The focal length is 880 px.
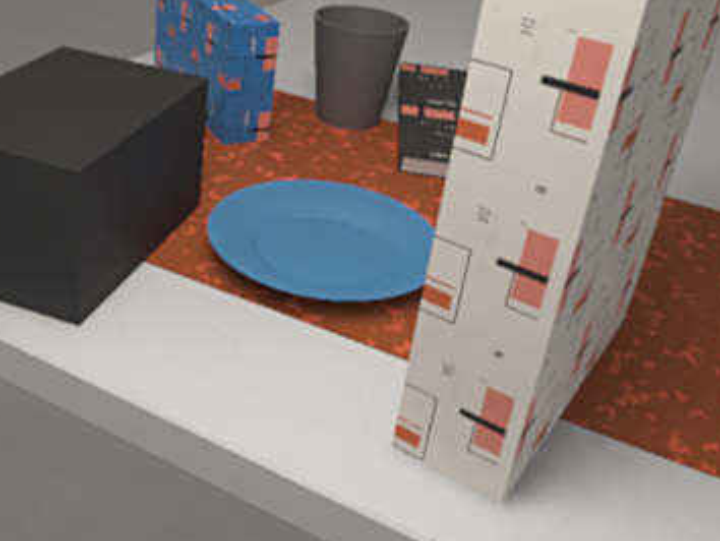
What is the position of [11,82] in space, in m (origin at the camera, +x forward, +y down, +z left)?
(0.487, -0.108, 0.202)

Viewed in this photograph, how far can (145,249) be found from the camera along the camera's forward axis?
0.512m

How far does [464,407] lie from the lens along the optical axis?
388 mm

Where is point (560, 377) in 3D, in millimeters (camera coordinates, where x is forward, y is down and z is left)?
(413, 47, -88)

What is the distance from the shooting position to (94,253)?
448 millimetres

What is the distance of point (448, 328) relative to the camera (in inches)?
14.79

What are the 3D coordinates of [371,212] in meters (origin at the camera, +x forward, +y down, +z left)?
(0.590, -0.039, -0.007)

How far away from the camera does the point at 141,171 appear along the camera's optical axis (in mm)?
477

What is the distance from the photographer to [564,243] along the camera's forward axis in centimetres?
33.3

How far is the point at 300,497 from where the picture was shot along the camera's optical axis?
15.65 inches

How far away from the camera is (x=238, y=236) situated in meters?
0.538

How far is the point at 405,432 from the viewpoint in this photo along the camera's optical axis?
41.1 centimetres
